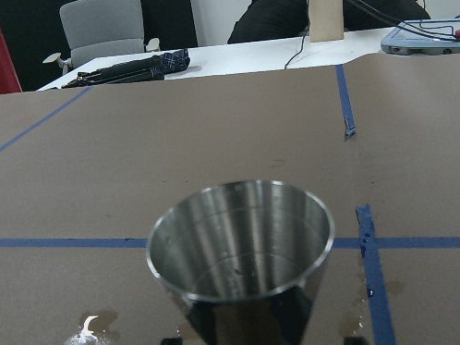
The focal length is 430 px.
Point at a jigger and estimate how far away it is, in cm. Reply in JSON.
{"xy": [238, 252], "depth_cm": 14.6}
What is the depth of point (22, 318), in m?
0.256
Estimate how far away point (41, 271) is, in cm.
29.4
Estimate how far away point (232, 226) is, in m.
0.143
